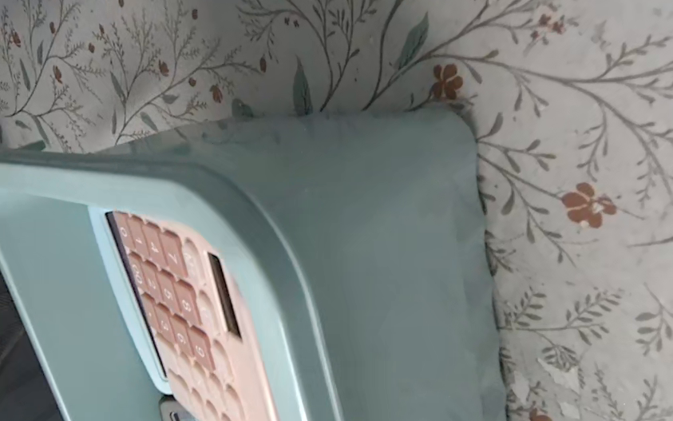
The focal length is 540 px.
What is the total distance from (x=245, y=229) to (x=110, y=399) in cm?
27.4

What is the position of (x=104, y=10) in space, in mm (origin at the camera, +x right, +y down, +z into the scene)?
(-172, -139, 397)

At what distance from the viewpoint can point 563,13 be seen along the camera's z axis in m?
0.196

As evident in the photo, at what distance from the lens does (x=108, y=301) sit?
33.9cm

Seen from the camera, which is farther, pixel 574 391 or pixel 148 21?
pixel 148 21

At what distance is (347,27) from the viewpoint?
26.1 centimetres

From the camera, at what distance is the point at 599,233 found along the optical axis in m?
0.218

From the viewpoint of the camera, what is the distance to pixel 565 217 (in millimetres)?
225

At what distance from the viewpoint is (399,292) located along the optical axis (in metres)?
0.181

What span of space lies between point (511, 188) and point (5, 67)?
0.547m

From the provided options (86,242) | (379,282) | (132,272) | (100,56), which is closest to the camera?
(379,282)

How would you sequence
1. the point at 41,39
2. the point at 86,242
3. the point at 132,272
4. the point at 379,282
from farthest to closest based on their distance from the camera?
the point at 41,39
the point at 86,242
the point at 132,272
the point at 379,282

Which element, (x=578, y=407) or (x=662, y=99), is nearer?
(x=662, y=99)

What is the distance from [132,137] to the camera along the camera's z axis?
1.445 ft

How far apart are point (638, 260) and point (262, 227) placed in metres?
0.158

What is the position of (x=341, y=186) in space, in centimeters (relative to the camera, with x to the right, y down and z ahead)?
(0.1, -0.7, 16.4)

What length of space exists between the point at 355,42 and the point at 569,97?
105mm

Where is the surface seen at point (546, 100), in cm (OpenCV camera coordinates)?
(8.3, -4.1, 21.2)

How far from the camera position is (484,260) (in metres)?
0.251

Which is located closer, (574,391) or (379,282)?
(379,282)

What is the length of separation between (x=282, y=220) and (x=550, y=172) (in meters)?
0.133

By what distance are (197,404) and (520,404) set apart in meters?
0.170

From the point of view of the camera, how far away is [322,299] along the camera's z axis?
0.144m
